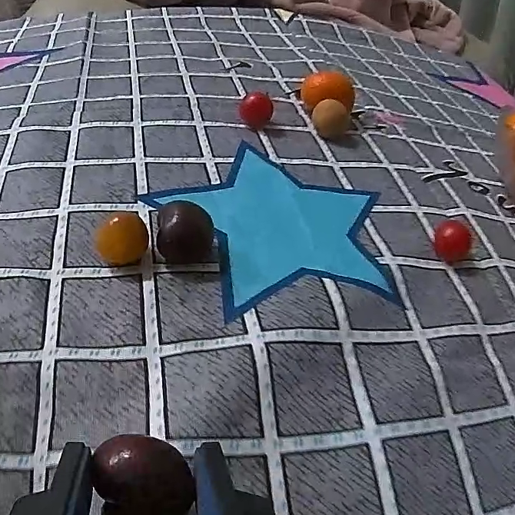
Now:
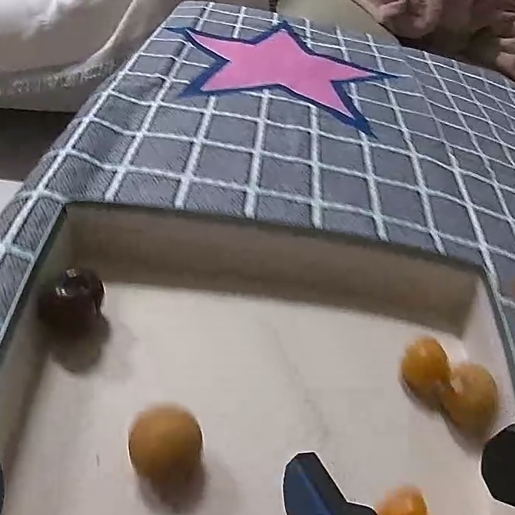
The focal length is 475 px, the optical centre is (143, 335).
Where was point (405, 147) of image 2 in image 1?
[9, 126]
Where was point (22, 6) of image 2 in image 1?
out of view
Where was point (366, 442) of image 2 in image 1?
out of view
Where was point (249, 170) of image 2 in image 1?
out of view
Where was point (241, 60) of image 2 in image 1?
out of view
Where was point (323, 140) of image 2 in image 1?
out of view
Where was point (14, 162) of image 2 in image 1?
out of view
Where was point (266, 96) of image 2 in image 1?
out of view
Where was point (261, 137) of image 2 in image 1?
out of view
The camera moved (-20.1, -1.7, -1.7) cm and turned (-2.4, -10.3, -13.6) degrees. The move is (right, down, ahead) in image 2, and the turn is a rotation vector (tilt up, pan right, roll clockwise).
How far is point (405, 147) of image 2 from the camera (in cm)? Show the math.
In image 1: (9, 126)
Lens distortion: too large to triangulate
Depth by eye ≈ 30.3 cm
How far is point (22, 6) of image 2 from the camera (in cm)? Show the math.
In image 1: out of view, so can't triangulate
Depth by eye ≈ 82.8 cm
